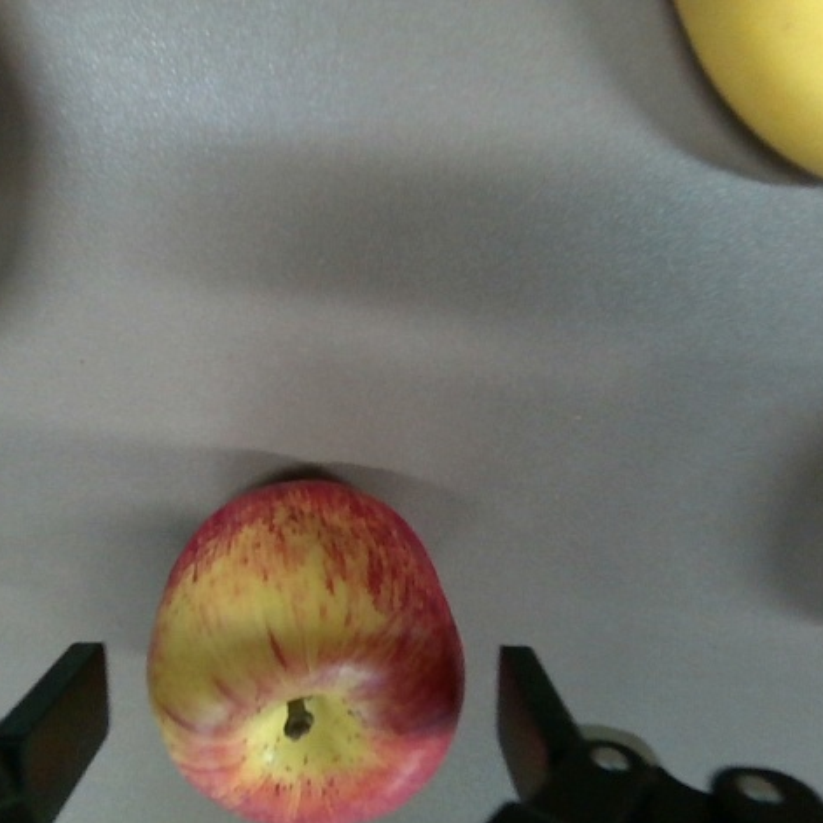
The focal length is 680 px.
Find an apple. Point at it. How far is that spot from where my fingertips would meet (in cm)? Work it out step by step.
Where the fingertips would meet: at (302, 682), depth ≈ 16.4 cm
Apple: at (306, 650), depth ≈ 13.0 cm
Forward = object depth - fingertip depth = 13.0 - 16.4 = -3.4 cm
Right of the fingertips ≈ 0.3 cm
Down from the fingertips ≈ -1.9 cm
Total distance = sqrt(forward^2 + right^2 + down^2) = sqrt((-3.4)^2 + 0.3^2 + (-1.9)^2) = 3.9 cm
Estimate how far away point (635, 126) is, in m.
0.16
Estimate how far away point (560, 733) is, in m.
0.12
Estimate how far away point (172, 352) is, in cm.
17.3
